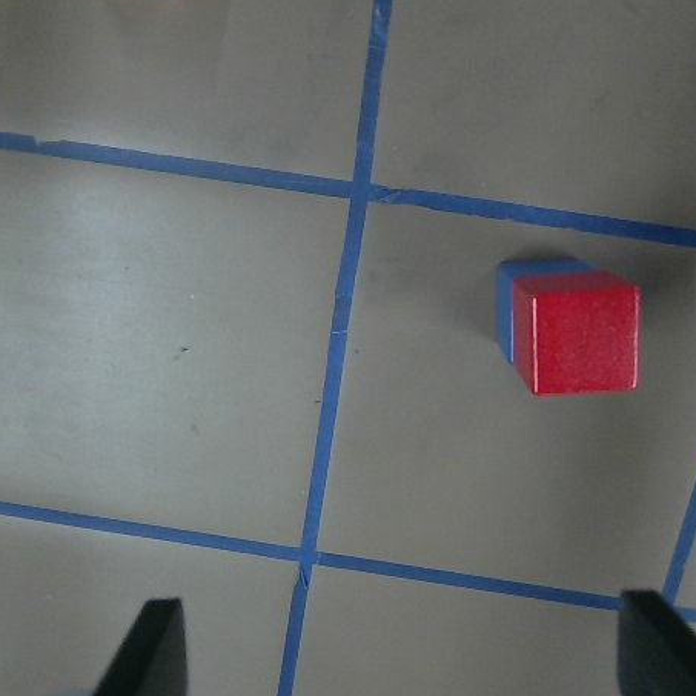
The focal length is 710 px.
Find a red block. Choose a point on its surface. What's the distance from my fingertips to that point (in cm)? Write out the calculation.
Where the fingertips would meet: at (396, 610), depth ~ 16.0 cm
Red block: at (578, 318), depth ~ 32.7 cm
Forward = object depth - fingertip depth = 32.7 - 16.0 = 16.7 cm
Right of the fingertips ~ 9.5 cm
Down from the fingertips ~ -7.4 cm
Distance = sqrt(forward**2 + right**2 + down**2) = sqrt(16.7**2 + 9.5**2 + (-7.4)**2) = 20.6 cm
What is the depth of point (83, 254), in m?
0.43
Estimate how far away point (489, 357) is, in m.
0.43
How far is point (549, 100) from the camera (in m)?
0.39
